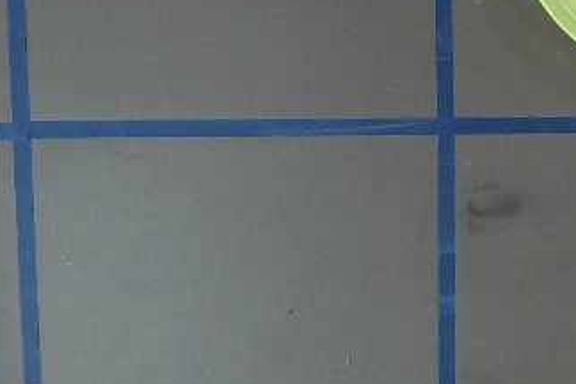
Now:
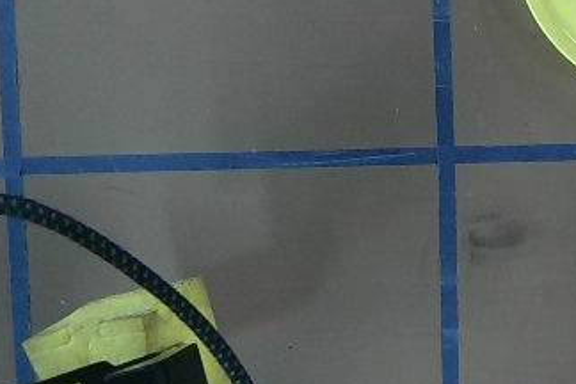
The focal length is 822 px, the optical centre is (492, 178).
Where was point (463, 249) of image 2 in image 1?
[460, 219]
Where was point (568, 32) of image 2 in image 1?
[566, 7]
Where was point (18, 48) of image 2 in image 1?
[27, 14]
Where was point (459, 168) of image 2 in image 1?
[458, 138]
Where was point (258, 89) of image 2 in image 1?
[263, 58]
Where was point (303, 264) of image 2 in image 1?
[304, 230]
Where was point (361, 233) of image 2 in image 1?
[362, 201]
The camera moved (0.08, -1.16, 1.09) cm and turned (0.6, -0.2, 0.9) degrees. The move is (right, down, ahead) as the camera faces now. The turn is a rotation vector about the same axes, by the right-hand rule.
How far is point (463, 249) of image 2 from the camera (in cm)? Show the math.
In image 1: (460, 219)
Lens distortion: small
Without the rotation = (460, 219) rotated by (-0.6, 0.2, -0.9) degrees = (464, 228)
Shift in y = 228 - 249 = -21 px
Pixels from centre = 228 - 178 = 50 px
Depth = (focal length * move down - pixels from centre * move ahead) / shift = (822 * (-1.16) - 50 * 1.09) / (-21) = (-953.52 - 54.5) / (-21) = -1008.02 / (-21) = 48.0 cm
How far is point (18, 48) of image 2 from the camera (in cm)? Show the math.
In image 1: (27, 14)
Lens distortion: small
Without the rotation = (27, 14) rotated by (-0.6, 0.2, -0.9) degrees = (29, 31)
Shift in y = 31 - 48 = -17 px
Pixels from centre = 31 - 178 = -147 px
Depth = (focal length * move down - pixels from centre * move ahead) / shift = (822 * (-1.16) - (-147) * 1.09) / (-17) = (-953.52 - (-160.23)) / (-17) = -793.29 / (-17) = 46.7 cm
